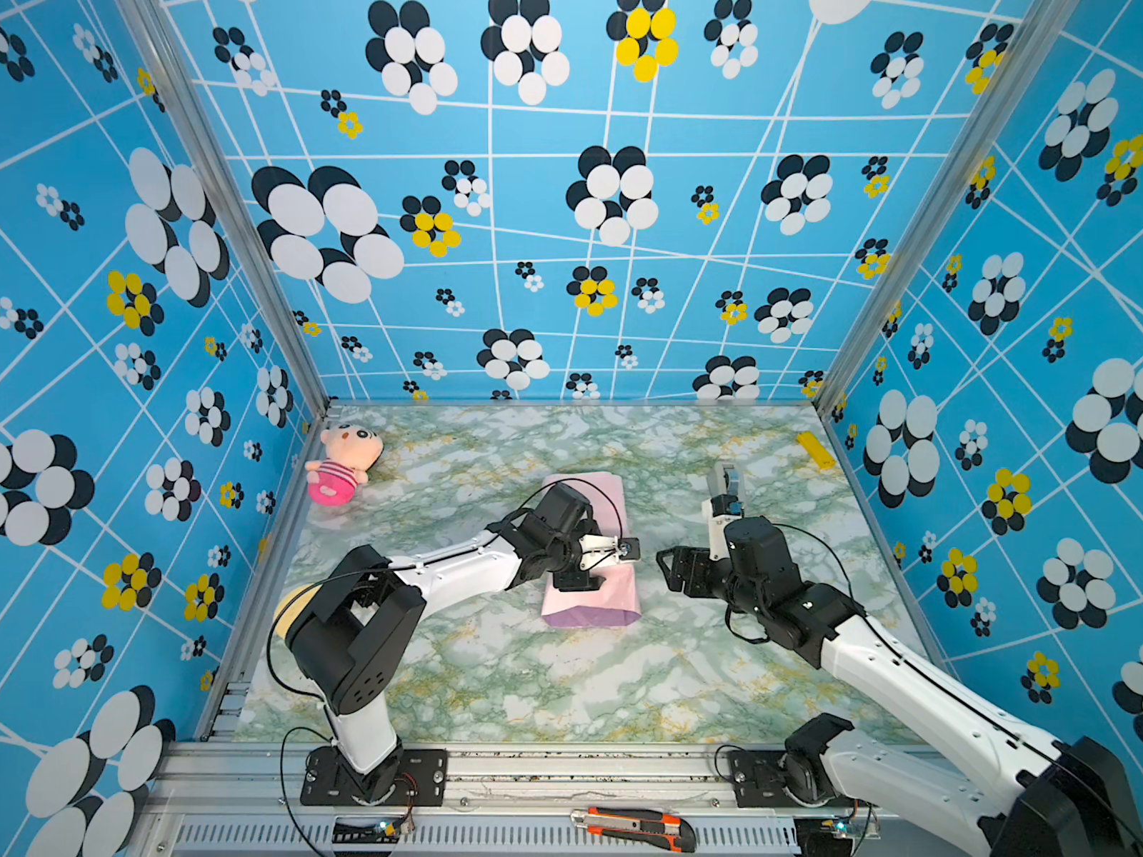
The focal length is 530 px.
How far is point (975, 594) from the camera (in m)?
0.84
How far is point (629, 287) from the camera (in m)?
1.05
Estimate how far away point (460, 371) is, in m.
1.21
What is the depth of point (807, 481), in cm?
108.4
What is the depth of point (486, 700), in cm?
82.6
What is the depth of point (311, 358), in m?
1.17
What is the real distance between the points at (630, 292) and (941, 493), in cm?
66.7
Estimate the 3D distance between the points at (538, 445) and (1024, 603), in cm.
83.4
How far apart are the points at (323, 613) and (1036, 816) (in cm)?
58.7
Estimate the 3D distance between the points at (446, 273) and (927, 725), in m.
0.96
